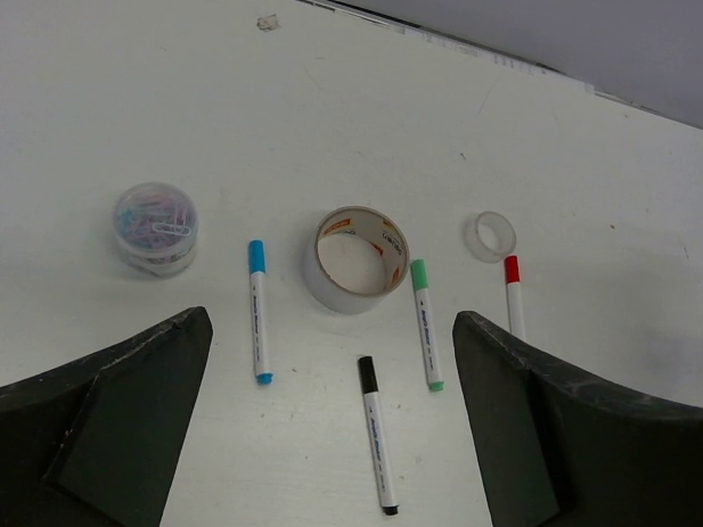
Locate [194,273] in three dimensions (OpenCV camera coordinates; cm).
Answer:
(-13.1, 0.9, 37.1)

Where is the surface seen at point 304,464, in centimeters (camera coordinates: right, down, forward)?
(-3.6, 15.5, 34.0)

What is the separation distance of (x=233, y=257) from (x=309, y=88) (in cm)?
21.8

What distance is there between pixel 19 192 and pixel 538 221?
504mm

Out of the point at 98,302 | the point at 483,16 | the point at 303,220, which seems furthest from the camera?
the point at 483,16

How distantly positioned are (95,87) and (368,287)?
31.5cm

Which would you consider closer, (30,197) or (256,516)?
(256,516)

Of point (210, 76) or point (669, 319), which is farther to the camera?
point (669, 319)

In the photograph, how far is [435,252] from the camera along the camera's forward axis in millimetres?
451

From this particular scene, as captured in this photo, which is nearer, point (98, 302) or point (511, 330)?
point (98, 302)

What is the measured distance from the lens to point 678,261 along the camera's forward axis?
0.553 meters

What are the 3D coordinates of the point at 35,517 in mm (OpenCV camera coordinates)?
(-51, 41, 71)

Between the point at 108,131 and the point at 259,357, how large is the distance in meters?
0.247

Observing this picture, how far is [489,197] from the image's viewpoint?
50.0 cm

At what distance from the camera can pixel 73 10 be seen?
436 millimetres

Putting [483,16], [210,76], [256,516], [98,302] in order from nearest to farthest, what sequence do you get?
1. [256,516]
2. [98,302]
3. [210,76]
4. [483,16]

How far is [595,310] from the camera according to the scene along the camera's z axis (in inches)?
19.01

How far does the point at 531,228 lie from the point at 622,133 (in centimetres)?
25.3

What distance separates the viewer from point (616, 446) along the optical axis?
2.34 inches

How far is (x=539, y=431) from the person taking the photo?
0.084m

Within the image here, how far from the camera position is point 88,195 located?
0.370m

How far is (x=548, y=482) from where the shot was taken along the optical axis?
0.079 m
